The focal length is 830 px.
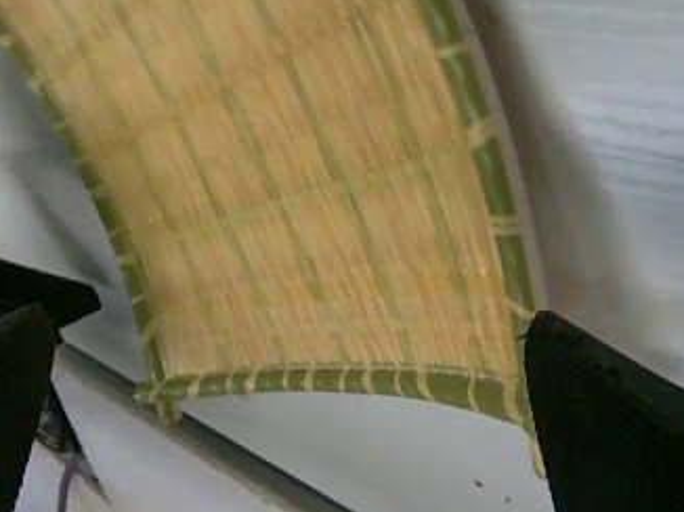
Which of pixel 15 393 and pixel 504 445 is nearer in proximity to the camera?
pixel 15 393

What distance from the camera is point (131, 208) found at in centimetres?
32.9

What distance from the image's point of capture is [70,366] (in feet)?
1.592

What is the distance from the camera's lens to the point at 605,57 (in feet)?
0.527

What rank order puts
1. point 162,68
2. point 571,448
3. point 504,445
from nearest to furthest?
point 571,448, point 504,445, point 162,68

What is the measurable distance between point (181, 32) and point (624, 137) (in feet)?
0.485

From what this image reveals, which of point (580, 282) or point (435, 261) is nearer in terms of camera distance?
point (580, 282)

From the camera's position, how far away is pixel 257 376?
305 mm

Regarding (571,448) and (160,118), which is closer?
(571,448)

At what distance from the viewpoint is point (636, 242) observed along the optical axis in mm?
176

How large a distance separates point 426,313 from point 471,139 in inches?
2.29

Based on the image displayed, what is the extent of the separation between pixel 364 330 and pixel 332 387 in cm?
3.0

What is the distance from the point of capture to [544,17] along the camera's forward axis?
166mm

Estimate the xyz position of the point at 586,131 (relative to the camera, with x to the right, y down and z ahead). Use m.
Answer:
(0.051, -0.026, 0.172)

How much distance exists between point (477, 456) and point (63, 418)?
0.369 meters

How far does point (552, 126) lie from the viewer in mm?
177

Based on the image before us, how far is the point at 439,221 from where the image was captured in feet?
0.680

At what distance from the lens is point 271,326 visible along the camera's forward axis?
0.958 feet

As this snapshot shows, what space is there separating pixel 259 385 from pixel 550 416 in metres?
0.182

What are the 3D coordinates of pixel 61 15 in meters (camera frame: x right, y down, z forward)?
(-0.105, -0.090, 0.300)

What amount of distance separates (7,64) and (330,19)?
21.5cm

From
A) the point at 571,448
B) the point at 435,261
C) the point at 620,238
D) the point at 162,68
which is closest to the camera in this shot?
the point at 571,448

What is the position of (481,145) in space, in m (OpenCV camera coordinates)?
(0.031, -0.024, 0.182)
